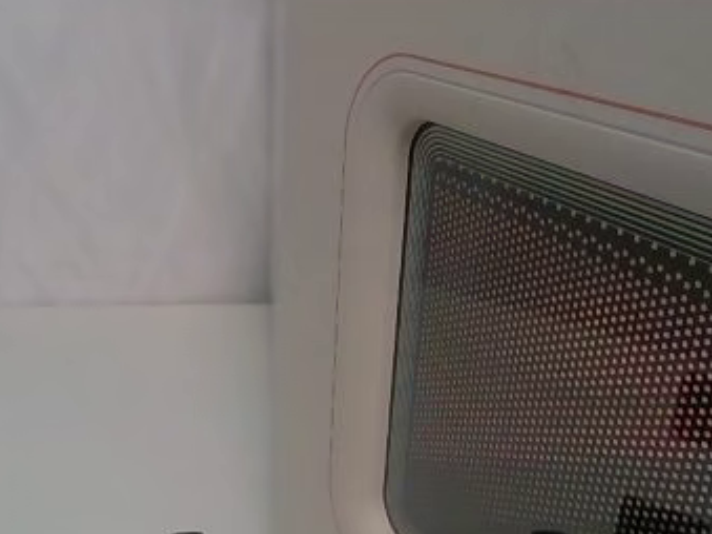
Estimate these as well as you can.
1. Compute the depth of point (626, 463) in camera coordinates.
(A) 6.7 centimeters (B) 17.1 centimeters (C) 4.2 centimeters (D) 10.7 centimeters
(B)
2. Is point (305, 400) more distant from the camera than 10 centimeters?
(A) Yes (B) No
(A)
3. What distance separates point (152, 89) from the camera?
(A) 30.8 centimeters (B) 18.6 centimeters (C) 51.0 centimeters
(C)
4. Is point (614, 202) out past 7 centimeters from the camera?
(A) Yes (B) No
(A)
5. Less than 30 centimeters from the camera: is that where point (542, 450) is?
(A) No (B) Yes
(B)
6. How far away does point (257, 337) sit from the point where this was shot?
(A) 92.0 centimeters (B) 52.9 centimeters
(B)
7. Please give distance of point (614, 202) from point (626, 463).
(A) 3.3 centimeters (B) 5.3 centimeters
(B)
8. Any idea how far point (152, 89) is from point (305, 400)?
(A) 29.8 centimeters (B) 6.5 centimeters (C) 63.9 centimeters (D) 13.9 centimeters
(A)
